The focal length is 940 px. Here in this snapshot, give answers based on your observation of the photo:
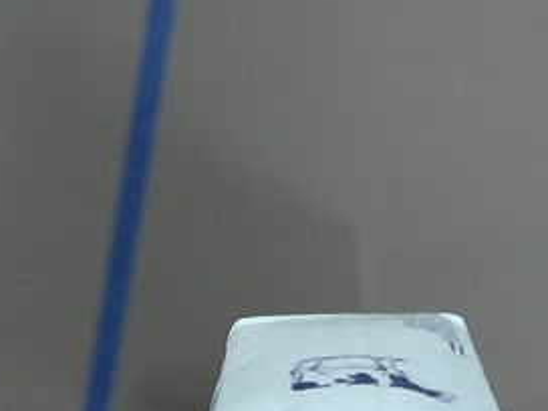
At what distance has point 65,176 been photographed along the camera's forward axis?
35.6cm

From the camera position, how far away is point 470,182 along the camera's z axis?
356 mm

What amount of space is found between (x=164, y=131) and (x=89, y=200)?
38mm

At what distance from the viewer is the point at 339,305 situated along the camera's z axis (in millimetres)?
356

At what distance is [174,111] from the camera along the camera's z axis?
356 millimetres

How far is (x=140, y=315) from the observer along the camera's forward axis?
356mm

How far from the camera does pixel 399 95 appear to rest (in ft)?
1.165

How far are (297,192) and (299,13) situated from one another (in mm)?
68

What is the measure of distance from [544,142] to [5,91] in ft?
0.671

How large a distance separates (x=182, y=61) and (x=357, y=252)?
0.098 meters

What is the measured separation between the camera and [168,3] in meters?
0.355

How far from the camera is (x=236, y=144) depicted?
14.00 inches

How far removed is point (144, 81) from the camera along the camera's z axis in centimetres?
35.6

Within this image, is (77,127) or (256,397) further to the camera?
(77,127)

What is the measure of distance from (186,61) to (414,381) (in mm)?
179

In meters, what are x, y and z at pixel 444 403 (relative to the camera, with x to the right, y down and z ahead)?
(0.039, 0.045, 0.211)

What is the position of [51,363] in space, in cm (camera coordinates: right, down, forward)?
(-8.4, 6.0, 35.6)

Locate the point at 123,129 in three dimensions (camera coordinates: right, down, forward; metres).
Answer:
(-0.056, -0.028, 0.356)

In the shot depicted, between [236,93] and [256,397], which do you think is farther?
[236,93]

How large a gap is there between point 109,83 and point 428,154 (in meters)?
0.123

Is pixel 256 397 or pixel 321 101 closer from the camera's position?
pixel 256 397
